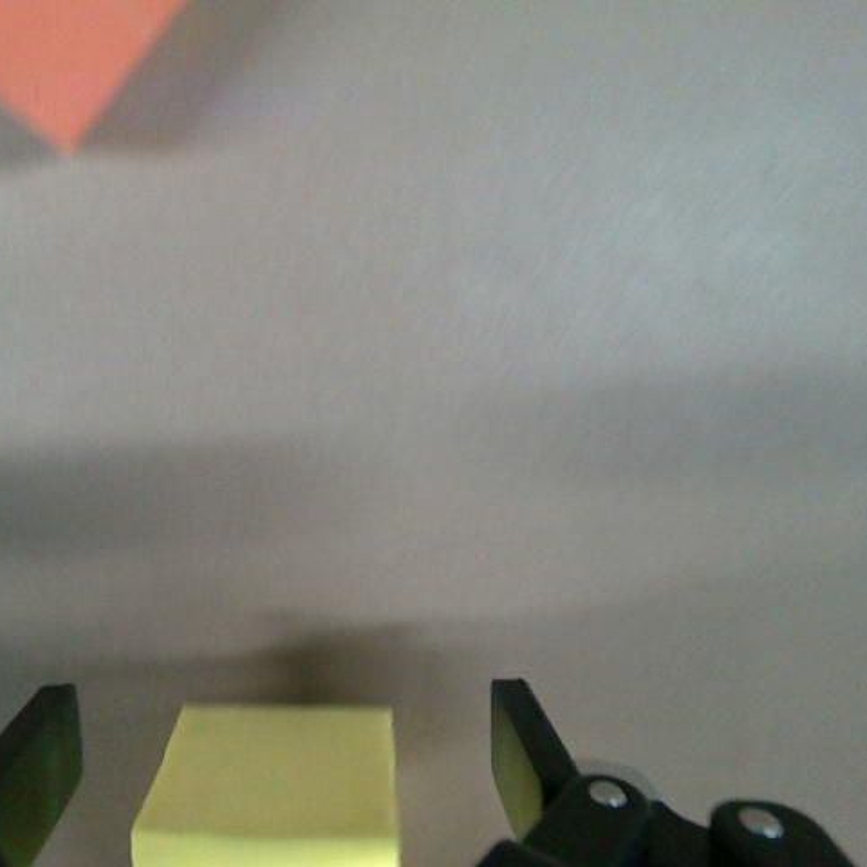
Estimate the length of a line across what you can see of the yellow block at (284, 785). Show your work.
Physical size ~ 5.6 cm
Edges: (152, 785), (394, 785)
Size in pixels = 394 - 152 = 242 px
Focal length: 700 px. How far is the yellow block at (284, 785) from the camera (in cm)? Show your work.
Depth = focal length * physical size / size in pixels = 700 * 5.6 / 242 = 16.2 cm
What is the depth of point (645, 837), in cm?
9.6
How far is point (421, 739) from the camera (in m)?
0.212
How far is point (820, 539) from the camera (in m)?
0.203
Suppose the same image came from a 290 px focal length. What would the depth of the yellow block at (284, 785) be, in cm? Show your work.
Depth = focal length * physical size / size in pixels = 290 * 5.6 / 242 = 6.7 cm
